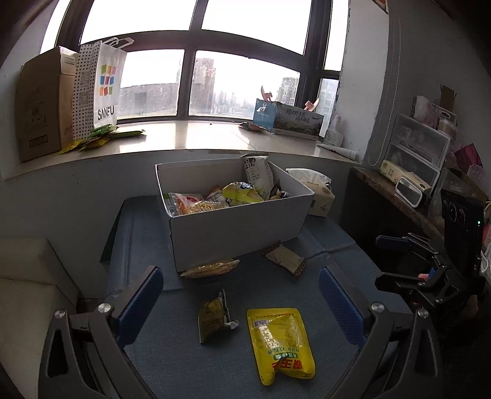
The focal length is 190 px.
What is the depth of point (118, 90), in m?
0.64
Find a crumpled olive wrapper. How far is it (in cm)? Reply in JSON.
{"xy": [215, 316], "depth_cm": 22.6}
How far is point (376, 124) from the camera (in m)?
0.62
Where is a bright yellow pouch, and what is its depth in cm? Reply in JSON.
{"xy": [281, 344], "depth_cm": 20.6}
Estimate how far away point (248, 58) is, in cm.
79.4
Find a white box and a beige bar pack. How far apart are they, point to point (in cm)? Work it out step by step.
White box: at (239, 229), depth ≈ 31.7 cm
Beige bar pack: at (285, 259), depth ≈ 35.2 cm
Offset in the image plane ≈ 10.9 cm
Depth offset = 35.2 - 31.7 = 3.5 cm
Total distance = √(offset in the image plane² + depth offset²) = √(10.9² + 3.5²) = 11.4 cm
